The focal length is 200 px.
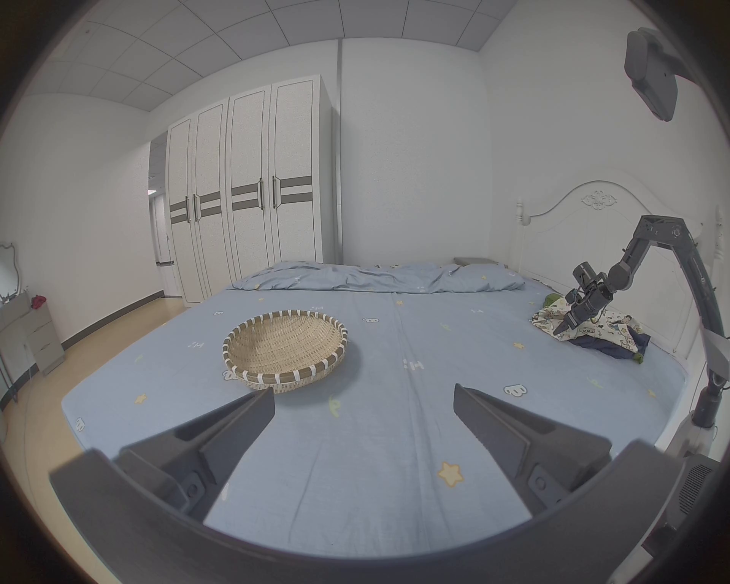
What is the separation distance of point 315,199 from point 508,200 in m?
1.632

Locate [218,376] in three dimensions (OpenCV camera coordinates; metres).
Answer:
(-0.329, 0.190, 0.363)

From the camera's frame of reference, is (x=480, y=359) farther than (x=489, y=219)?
No

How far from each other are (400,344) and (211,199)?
1800 mm

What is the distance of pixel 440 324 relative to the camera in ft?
1.982

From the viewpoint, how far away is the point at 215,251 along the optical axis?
1.424m

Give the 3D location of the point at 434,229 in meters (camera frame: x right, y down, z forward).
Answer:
(0.675, -0.613, 1.824)

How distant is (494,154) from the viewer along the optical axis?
4.847 ft

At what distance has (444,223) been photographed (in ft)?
5.904

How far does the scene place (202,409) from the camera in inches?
10.59

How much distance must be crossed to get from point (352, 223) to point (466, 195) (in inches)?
45.88

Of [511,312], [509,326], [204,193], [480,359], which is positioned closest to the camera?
[480,359]

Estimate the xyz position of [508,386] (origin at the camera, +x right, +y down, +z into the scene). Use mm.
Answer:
(299, 195, 330)

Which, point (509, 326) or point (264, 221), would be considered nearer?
point (509, 326)

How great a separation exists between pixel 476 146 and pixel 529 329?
1.935m

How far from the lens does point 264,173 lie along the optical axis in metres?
1.231

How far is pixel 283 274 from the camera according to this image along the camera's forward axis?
1.034 metres

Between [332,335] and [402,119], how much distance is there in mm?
2052

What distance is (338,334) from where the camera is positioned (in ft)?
1.512

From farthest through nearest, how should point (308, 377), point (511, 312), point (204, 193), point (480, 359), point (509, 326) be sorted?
point (204, 193) → point (511, 312) → point (509, 326) → point (480, 359) → point (308, 377)

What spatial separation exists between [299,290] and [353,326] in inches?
17.91

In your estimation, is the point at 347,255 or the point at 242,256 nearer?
the point at 242,256

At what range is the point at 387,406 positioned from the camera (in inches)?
12.52
